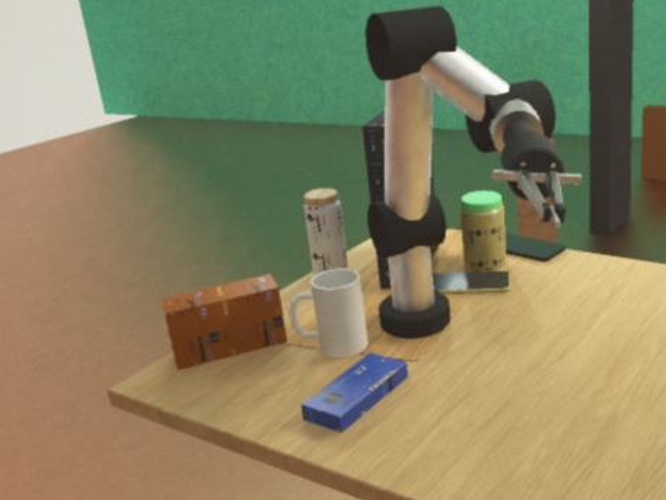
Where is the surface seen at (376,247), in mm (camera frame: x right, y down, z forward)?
(65, -4, 1186)

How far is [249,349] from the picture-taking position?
122.0 cm

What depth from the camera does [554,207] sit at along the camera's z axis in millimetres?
799

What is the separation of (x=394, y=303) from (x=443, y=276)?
0.183 meters

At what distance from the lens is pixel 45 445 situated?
7.309ft

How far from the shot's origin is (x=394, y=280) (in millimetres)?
1189

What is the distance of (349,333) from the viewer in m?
1.154

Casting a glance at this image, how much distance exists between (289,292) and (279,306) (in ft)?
0.656

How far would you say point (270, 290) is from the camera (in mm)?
1199

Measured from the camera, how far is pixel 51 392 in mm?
2489

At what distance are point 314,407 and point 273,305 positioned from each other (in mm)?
235

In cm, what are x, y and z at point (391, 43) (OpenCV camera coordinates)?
(7.0, -25.0, 96.4)

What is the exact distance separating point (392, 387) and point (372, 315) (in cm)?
22.8

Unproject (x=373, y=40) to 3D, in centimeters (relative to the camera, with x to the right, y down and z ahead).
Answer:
(5.2, -26.5, 100.9)

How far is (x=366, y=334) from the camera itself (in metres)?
1.188

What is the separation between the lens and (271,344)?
122.8 cm
